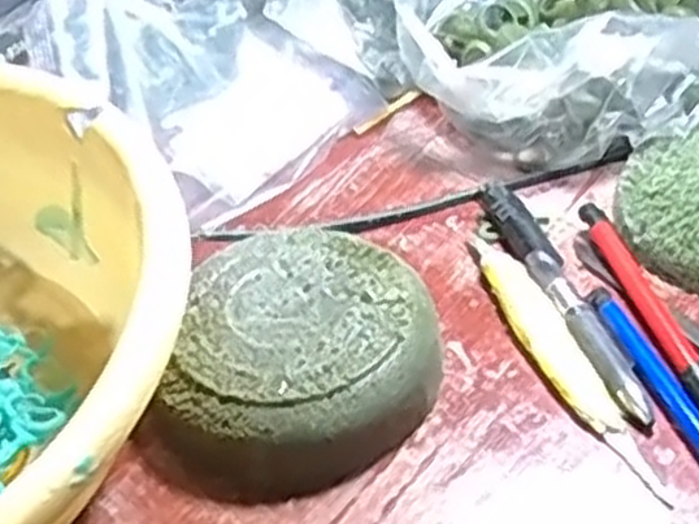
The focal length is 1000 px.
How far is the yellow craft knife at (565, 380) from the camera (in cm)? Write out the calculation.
Opposite edges: (485, 241), (659, 502)
Real size across the view ≈ 12.2 cm
Apparent size = √((659 − 485)² + (502 − 241)²) = 314 px
Depth = focal length × real size ÷ apparent size = 1000 × 12.2 ÷ 314 = 38.9 cm
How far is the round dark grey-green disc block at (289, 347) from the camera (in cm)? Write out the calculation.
Opposite edges: (162, 377), (442, 377)
Real size across the view ≈ 10.4 cm
Apparent size = 442 − 162 = 280 px
Depth = focal length × real size ÷ apparent size = 1000 × 10.4 ÷ 280 = 37.1 cm
